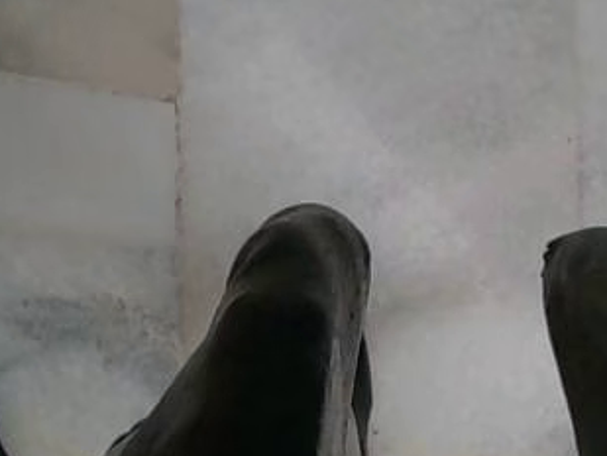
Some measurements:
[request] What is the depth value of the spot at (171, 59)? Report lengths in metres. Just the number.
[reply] 0.617
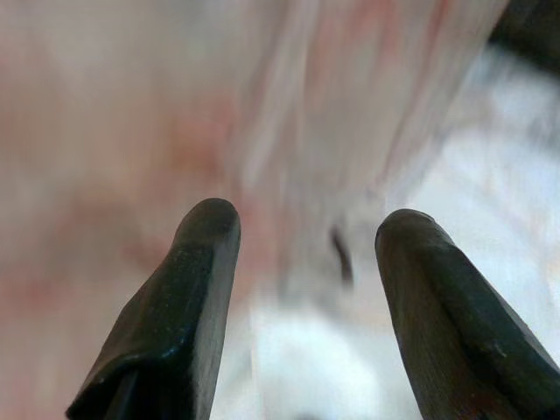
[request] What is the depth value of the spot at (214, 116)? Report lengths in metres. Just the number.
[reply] 0.179
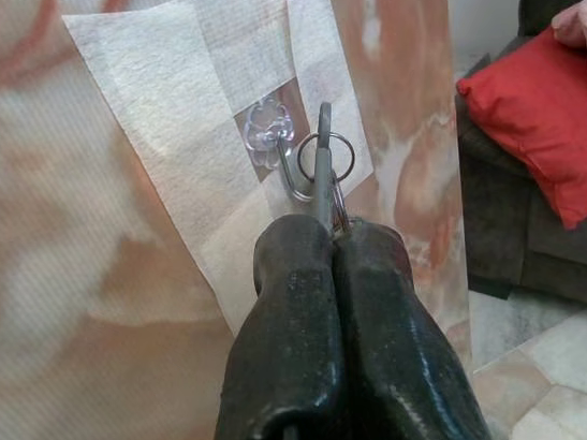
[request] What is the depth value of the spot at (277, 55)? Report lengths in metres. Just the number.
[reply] 0.150
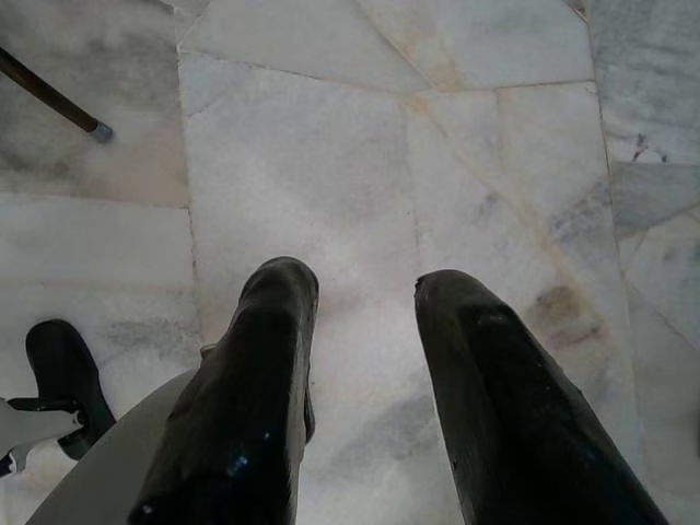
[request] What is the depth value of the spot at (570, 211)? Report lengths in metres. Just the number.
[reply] 0.652
